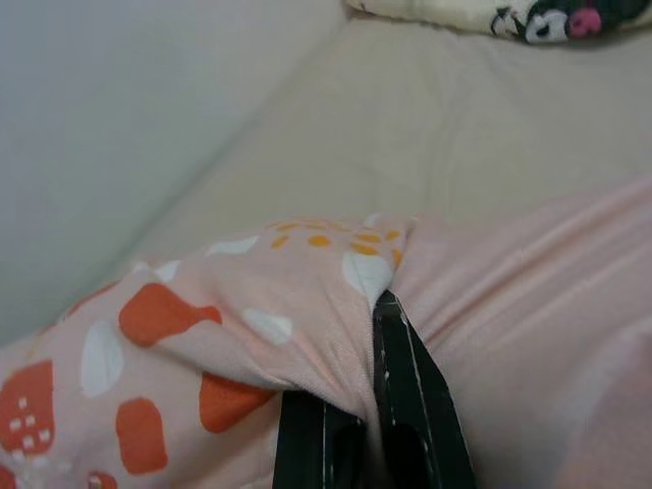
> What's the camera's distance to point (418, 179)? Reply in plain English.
613 mm or so.
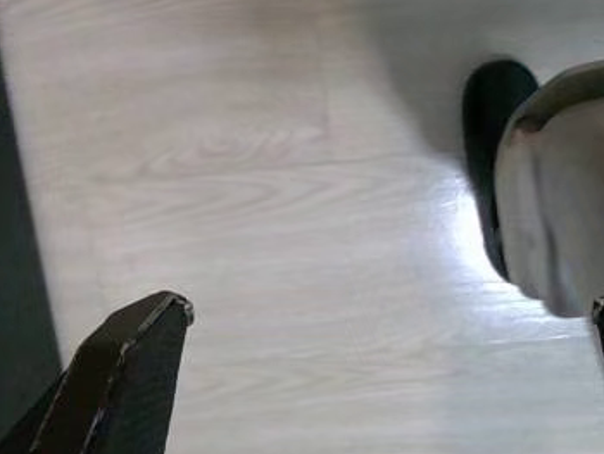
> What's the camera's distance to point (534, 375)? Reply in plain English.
601 mm or so.
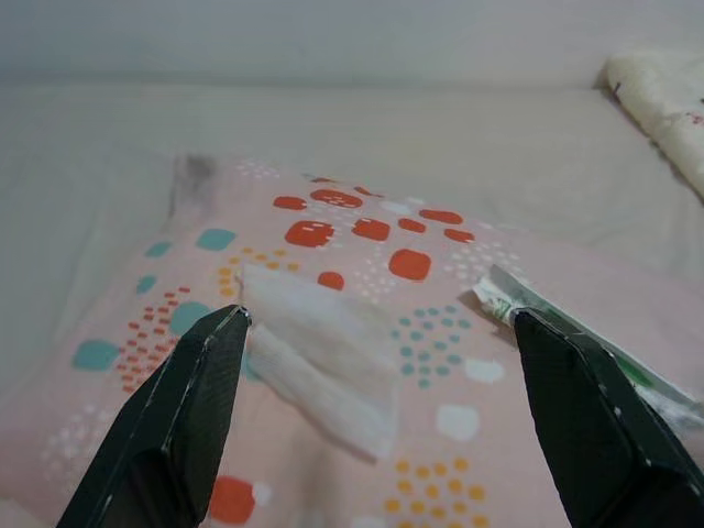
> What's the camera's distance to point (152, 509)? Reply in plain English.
68 mm or so.
